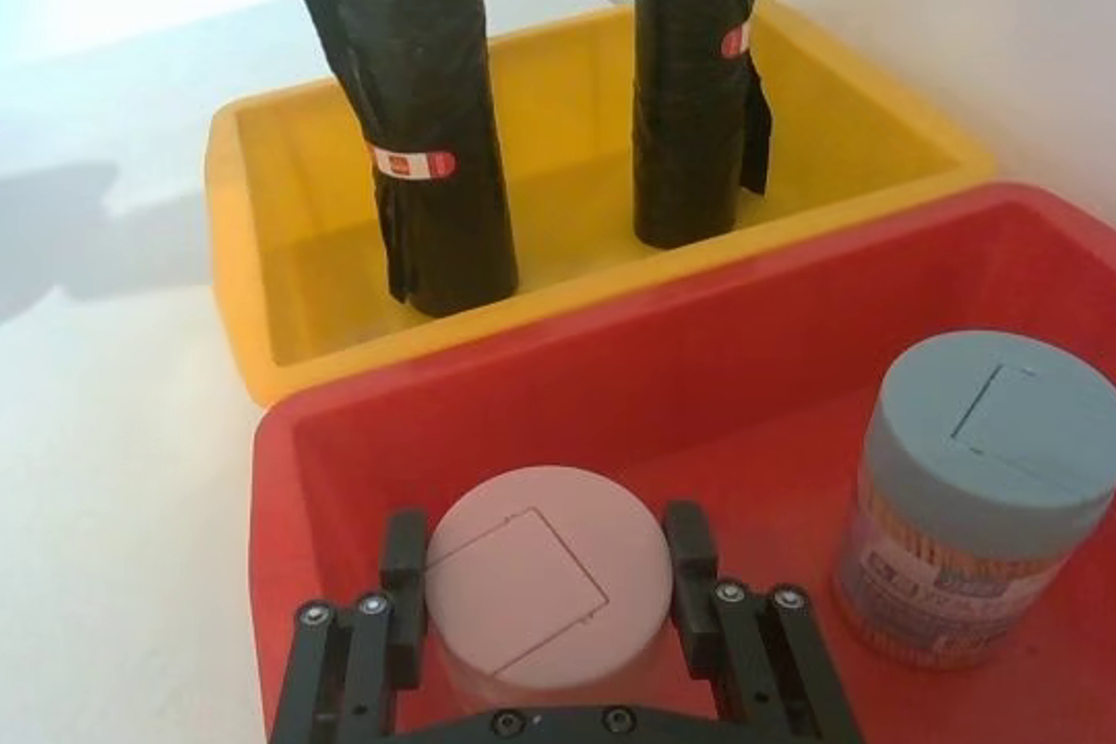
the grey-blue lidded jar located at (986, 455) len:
0.09 metres
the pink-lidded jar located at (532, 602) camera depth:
0.16 metres
